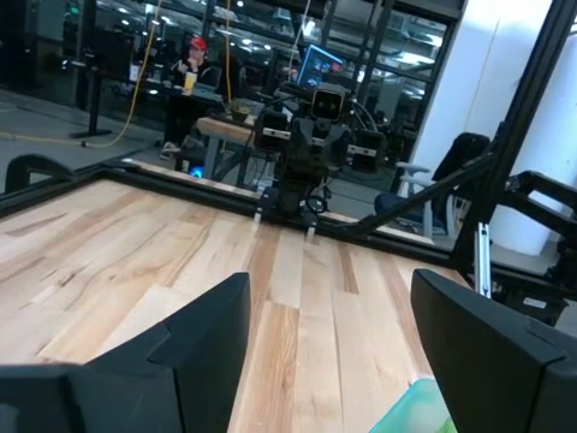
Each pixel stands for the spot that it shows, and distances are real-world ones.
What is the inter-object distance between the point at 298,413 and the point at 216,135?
1.913 m

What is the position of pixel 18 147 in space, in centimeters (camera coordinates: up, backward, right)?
(58.7, -331.3, -229.3)

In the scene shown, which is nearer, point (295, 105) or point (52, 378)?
point (52, 378)

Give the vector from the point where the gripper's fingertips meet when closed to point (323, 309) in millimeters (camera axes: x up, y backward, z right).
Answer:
(-99, -387, 34)

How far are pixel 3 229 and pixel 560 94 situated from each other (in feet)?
13.048

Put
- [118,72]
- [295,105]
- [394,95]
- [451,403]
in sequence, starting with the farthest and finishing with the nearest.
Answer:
1. [394,95]
2. [118,72]
3. [295,105]
4. [451,403]

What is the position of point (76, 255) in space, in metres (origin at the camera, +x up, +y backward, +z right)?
(-0.047, -0.469, -0.255)

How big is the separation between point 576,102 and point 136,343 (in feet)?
13.450

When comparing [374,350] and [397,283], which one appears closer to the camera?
[374,350]

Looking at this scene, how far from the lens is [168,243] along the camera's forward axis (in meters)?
0.564

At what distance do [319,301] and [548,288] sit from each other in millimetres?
542

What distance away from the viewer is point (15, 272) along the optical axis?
407 millimetres

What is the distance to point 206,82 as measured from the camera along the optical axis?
336.8 cm

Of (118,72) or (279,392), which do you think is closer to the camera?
(279,392)

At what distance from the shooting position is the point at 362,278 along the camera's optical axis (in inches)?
24.32

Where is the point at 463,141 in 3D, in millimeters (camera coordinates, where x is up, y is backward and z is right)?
(625, -3216, 1456)

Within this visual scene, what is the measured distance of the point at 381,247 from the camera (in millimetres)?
773

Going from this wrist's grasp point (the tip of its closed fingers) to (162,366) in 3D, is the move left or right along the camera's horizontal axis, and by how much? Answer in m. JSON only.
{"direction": "left", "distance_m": 0.030}

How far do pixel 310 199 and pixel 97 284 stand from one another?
0.443m

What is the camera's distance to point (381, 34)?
148.73 inches

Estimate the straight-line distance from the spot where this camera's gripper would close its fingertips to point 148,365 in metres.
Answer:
0.061

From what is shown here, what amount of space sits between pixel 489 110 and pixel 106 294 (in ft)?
13.887

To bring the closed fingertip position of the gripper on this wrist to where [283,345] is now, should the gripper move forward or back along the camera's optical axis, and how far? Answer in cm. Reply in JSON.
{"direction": "forward", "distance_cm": 29.5}

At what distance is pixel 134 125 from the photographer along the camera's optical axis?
393.5 cm

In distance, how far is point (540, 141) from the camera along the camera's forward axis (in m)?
3.356

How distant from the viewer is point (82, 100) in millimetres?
3982

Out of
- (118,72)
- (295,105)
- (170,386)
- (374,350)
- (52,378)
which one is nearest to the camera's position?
(52,378)
